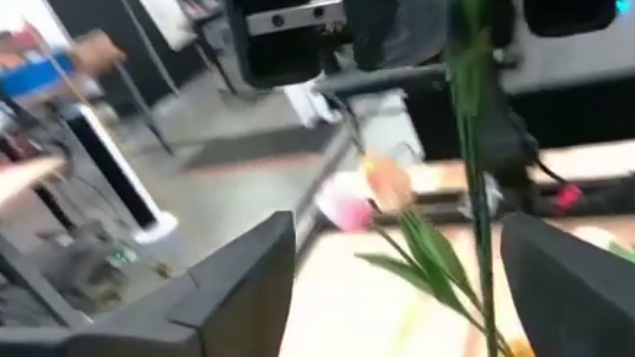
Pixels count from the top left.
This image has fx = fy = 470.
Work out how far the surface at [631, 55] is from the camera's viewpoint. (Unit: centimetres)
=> 83.5 centimetres
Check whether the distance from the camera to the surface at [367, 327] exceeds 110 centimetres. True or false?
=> False
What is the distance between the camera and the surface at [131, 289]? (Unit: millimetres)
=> 2878 millimetres
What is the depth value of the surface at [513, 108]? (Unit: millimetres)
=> 923 millimetres
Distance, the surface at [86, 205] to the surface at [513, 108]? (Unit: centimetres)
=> 382.2 centimetres
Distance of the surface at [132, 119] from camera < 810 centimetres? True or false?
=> True
